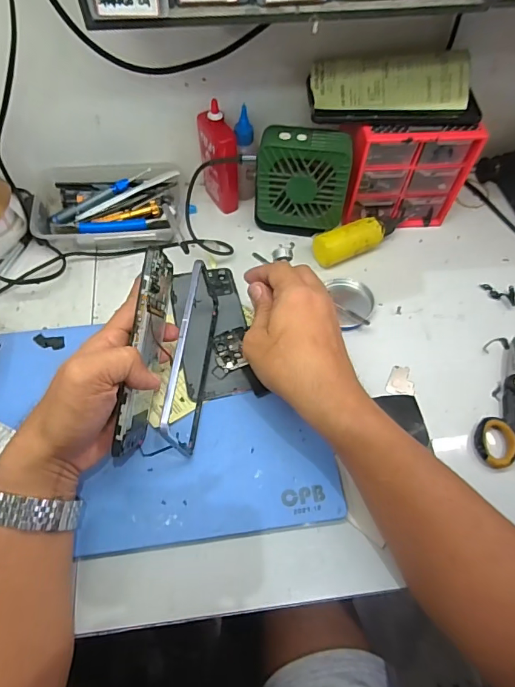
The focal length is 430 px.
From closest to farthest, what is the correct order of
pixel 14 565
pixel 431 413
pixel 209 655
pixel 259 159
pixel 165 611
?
pixel 14 565 → pixel 165 611 → pixel 431 413 → pixel 259 159 → pixel 209 655

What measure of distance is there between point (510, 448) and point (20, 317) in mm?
503

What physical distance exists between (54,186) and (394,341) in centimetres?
44.0

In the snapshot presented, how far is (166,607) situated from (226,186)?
44.3cm

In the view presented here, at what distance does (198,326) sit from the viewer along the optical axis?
17.33 inches

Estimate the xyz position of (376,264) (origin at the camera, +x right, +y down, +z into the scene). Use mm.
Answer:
(139, -91, 511)

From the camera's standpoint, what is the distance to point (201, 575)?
34.0cm

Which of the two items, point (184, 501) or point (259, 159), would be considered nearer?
point (184, 501)

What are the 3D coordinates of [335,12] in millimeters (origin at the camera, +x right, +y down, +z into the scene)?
(56, -234, 319)

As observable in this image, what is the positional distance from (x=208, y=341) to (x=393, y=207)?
28.2cm

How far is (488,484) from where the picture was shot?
1.265 ft

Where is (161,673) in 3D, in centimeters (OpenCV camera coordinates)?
(-19.3, 66.6, 84.2)

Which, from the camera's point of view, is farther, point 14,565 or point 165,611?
point 165,611

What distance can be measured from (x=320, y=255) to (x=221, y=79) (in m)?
0.21

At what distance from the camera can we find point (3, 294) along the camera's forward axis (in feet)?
1.54

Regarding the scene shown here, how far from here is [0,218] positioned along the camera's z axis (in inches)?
19.08

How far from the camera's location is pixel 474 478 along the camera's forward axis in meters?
0.39

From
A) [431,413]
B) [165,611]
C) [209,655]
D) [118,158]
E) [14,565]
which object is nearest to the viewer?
[14,565]

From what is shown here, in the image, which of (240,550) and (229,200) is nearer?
(240,550)

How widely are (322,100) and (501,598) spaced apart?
0.46 m

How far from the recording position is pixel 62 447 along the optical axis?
0.28 m

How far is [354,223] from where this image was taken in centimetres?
50.0

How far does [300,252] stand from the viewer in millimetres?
520
